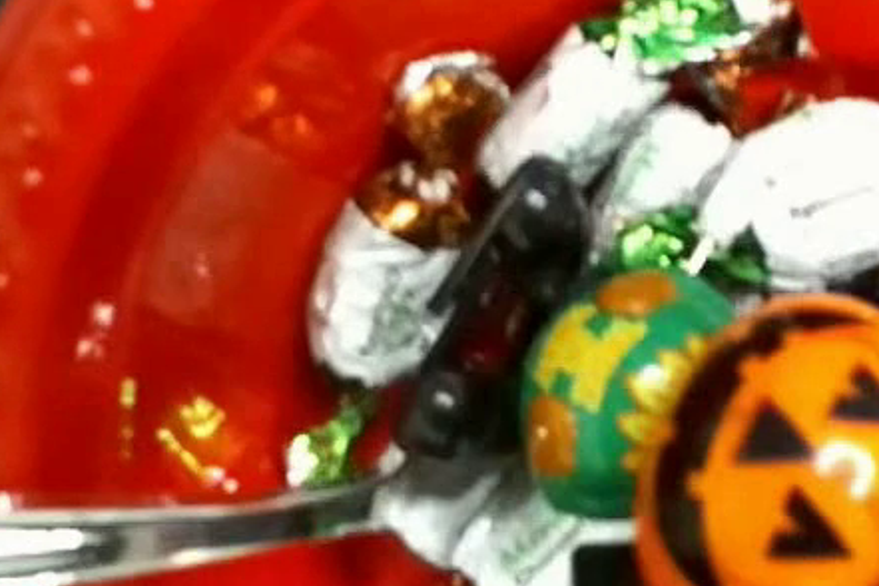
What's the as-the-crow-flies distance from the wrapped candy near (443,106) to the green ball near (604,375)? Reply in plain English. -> Best guess: 0.042 metres.
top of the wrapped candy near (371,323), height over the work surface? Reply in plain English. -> Its top is 0.021 metres up.
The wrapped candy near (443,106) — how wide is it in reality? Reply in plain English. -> Roughly 0.012 metres.
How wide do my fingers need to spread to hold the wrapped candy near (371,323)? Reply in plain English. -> Around 0.014 metres across.
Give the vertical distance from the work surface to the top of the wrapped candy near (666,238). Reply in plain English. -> Its top is 0.030 metres up.
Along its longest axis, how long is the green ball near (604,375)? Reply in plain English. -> It measures roughly 0.029 metres.
